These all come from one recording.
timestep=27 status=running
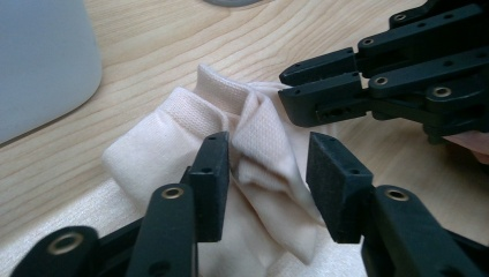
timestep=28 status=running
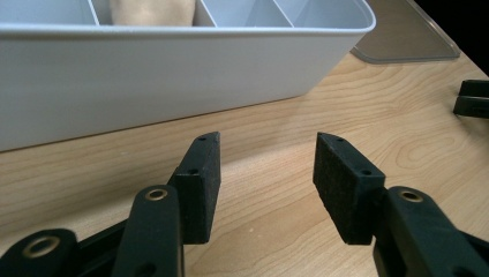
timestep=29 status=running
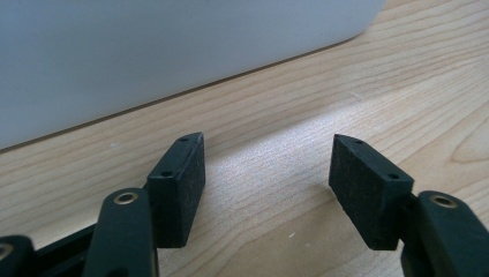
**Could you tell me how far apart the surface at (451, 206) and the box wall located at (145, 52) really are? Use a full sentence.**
The segment joining the surface at (451, 206) and the box wall located at (145, 52) has a length of 0.109m.

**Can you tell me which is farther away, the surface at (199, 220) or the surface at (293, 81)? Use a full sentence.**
Of the surface at (199, 220) and the surface at (293, 81), the more distant from the viewpoint is the surface at (293, 81).

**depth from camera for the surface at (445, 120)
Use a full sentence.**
In camera coordinates, the surface at (445, 120) has a depth of 0.133m.

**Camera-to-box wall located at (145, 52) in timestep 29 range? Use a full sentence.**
The box wall located at (145, 52) in timestep 29 sits 0.097m from the camera.

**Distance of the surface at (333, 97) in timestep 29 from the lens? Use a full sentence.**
The estimated depth of the surface at (333, 97) in timestep 29 from the camera is 0.137m.

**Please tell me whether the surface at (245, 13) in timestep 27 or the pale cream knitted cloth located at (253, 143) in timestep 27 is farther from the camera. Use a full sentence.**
When the surface at (245, 13) in timestep 27 and the pale cream knitted cloth located at (253, 143) in timestep 27 are compared by camera distance, the farther is the surface at (245, 13) in timestep 27.

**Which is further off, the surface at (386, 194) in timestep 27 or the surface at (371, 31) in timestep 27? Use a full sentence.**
Out of the surface at (386, 194) in timestep 27 and the surface at (371, 31) in timestep 27, the one further from the camera is the surface at (371, 31) in timestep 27.

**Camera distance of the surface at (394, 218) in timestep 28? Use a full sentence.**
Measured from the camera, the surface at (394, 218) in timestep 28 is 0.062m away.

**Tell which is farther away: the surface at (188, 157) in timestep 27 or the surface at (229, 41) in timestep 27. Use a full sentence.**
Of the surface at (188, 157) in timestep 27 and the surface at (229, 41) in timestep 27, the one with the larger depth is the surface at (229, 41) in timestep 27.

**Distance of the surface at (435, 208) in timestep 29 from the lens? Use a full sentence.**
The camera sees the surface at (435, 208) in timestep 29 at a depth of 0.061m.

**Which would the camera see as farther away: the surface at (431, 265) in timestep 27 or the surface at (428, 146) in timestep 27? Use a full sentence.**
Between the surface at (431, 265) in timestep 27 and the surface at (428, 146) in timestep 27, the more distant from the lens is the surface at (428, 146) in timestep 27.

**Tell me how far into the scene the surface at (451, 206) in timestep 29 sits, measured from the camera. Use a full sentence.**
The depth of the surface at (451, 206) in timestep 29 is 0.061m.

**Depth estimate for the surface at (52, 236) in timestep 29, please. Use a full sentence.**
The surface at (52, 236) in timestep 29 is at a depth of 0.094m.

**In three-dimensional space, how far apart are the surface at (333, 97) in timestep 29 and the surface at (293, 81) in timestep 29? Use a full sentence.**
The vector from the surface at (333, 97) in timestep 29 to the surface at (293, 81) in timestep 29 has a length of 0.024m.

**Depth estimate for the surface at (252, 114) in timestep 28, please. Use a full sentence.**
Looking through the camera, the surface at (252, 114) in timestep 28 is about 0.198m away.

